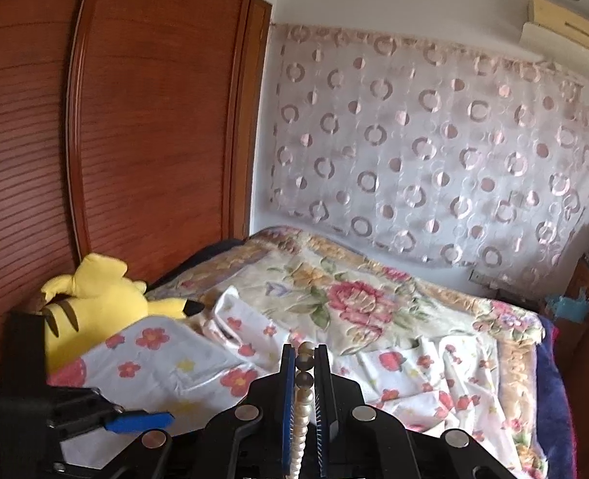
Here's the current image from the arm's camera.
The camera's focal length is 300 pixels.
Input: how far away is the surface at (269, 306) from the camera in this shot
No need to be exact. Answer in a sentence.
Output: I'd say 963 millimetres.
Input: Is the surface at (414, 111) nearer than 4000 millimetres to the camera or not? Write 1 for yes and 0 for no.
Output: 1
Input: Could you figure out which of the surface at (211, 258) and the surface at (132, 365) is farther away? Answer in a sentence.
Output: The surface at (211, 258) is further away.
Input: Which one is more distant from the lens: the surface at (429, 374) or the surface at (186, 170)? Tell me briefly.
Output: Probably the surface at (186, 170).
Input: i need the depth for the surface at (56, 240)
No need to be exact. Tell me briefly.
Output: Roughly 675 millimetres.
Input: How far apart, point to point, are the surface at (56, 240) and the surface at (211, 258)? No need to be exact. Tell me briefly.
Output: Somewhere around 625 millimetres.
